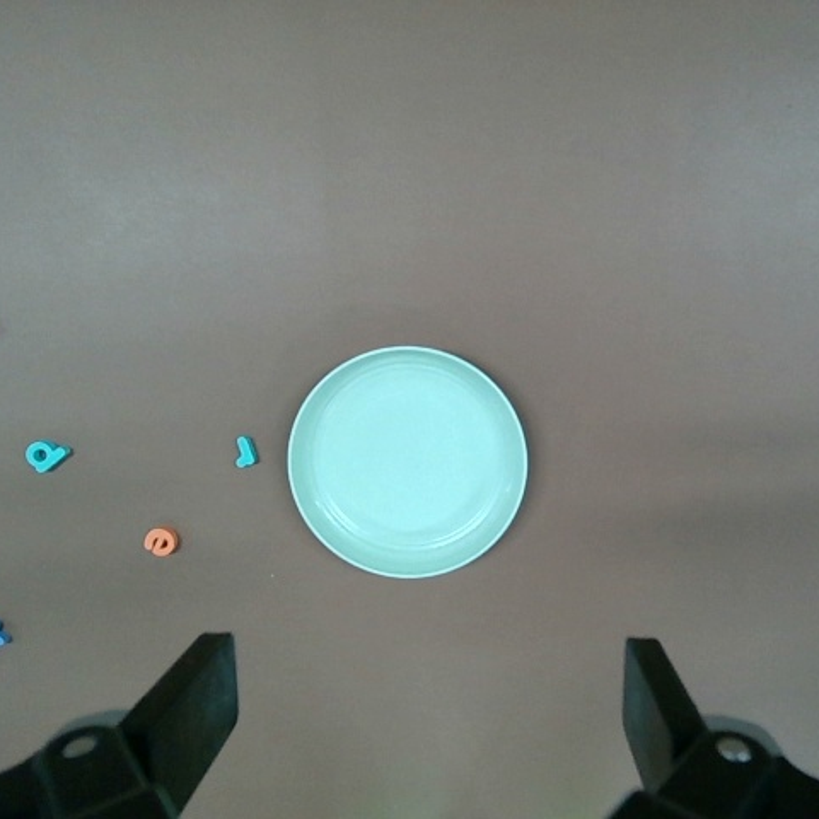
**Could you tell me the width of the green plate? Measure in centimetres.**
20.0cm

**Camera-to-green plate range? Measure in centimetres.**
57.0cm

